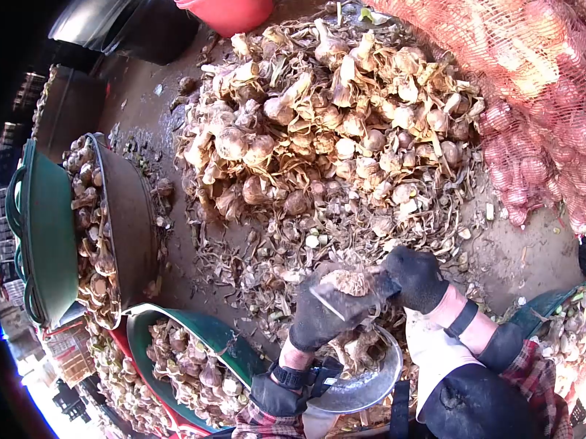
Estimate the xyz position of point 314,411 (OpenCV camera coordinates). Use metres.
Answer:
(0.028, 0.467, 0.398)

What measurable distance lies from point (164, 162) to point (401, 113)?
66.6 centimetres

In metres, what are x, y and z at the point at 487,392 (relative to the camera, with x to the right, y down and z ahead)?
(0.179, 0.173, 0.104)

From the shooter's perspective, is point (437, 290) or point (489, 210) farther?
point (489, 210)

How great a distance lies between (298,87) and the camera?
0.327 m

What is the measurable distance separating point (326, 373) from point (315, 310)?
4.49 inches

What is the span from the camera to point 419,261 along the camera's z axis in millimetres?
248

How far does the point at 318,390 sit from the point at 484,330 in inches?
10.17

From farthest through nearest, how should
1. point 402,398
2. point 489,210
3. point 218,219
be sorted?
point 218,219 → point 489,210 → point 402,398

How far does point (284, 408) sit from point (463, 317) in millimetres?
284

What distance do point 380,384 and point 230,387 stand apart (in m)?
0.377

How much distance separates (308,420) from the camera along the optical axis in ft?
1.191

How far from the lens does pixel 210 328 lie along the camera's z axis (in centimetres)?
51.5

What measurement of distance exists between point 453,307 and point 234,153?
0.392 meters

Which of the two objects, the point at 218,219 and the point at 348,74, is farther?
the point at 218,219

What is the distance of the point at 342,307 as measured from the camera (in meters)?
0.211

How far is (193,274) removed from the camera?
24.06 inches

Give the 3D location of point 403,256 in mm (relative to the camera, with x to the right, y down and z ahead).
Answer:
(143, 49, 266)

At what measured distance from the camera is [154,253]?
62.2 centimetres

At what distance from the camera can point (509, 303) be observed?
35.3 cm

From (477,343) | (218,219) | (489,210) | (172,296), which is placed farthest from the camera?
(172,296)

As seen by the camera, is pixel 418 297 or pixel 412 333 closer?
pixel 418 297

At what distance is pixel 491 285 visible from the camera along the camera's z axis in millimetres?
374
